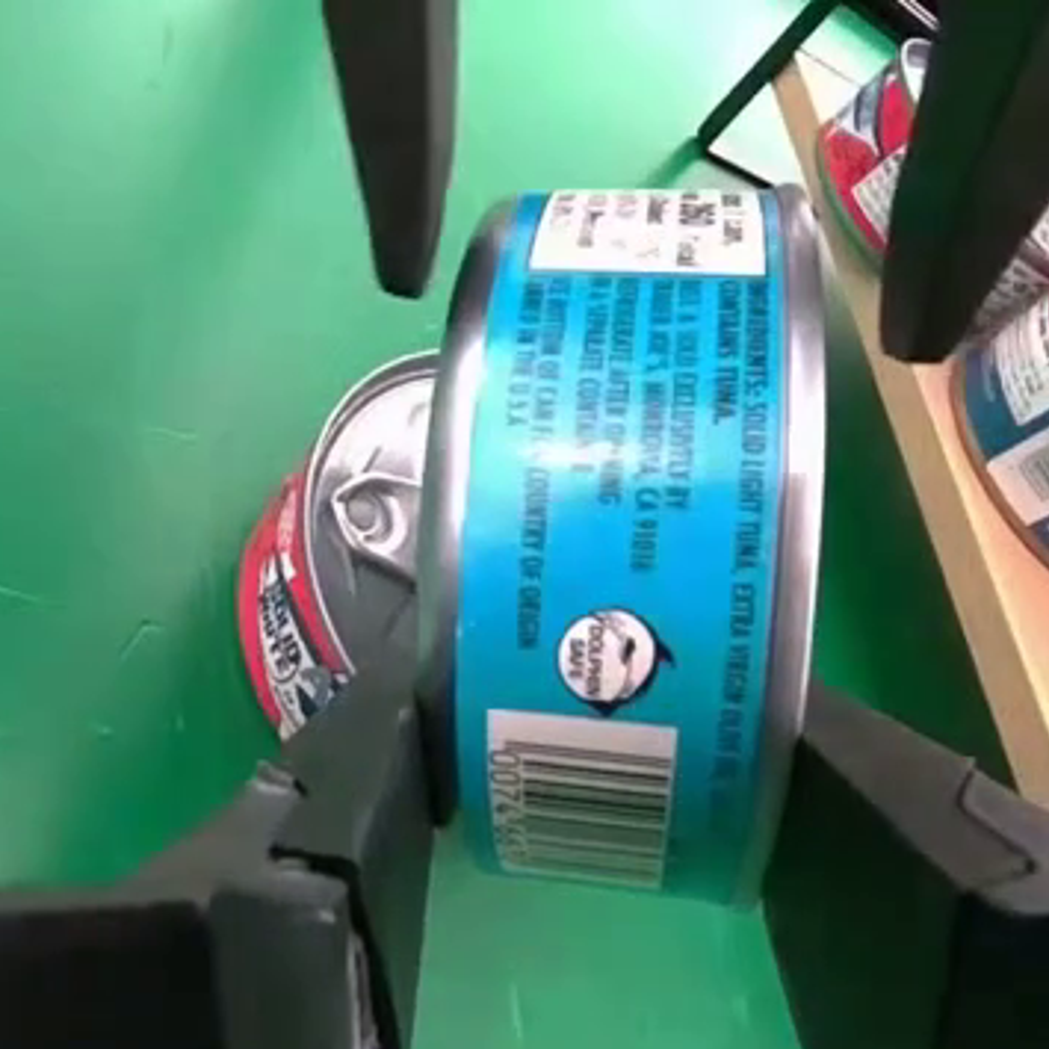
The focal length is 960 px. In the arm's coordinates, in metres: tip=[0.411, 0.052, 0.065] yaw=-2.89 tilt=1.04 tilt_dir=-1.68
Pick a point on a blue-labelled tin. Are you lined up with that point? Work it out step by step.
Blue-labelled tin: at (627, 506)
Spot straight below the gripper: (585, 693)
Error right in the picture: about -0.016 m, after correcting for the viewing angle (in raw pixels, the point is right of the landing spot)
Error up in the picture: about 0.003 m
Picture right, in the arm's axes = (cos(yaw), sin(yaw)) = (cos(-2.89), sin(-2.89)) = (-0.969, -0.249)
Picture up, in the arm's axes = (-sin(yaw), cos(yaw)) = (0.249, -0.969)
Move = error right * picture right + error up * picture up = -0.016 * (-0.969, -0.249) + 0.003 * (0.249, -0.969) = (0.016, 0.001) m
Goal = tip + move = (0.411, 0.052) + (0.016, 0.001) = (0.427, 0.053) m
Length of the move = sqrt(0.016^2 + 0.001^2) = 0.016 m
Lined up (within 0.02 m)? 0.016 < 0.02, so yes
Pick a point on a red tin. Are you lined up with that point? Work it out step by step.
Red tin: at (323, 577)
Spot straight below the gripper: (585, 693)
Error right in the picture: about -0.018 m
Error up in the picture: about 0.028 m
Picture right, in the arm's axes = (cos(yaw), sin(yaw)) = (cos(-2.89), sin(-2.89)) = (-0.969, -0.249)
Picture up, in the arm's axes = (-sin(yaw), cos(yaw)) = (0.249, -0.969)
Move = error right * picture right + error up * picture up = -0.018 * (-0.969, -0.249) + 0.028 * (0.249, -0.969) = (0.024, -0.023) m
Goal = tip + move = (0.411, 0.052) + (0.024, -0.023) = (0.435, 0.029) m
Length of the move = sqrt(0.024^2 + (-0.023)^2) = 0.033 m
Lined up (within 0.02 m)? 0.033 >= 0.02, so no
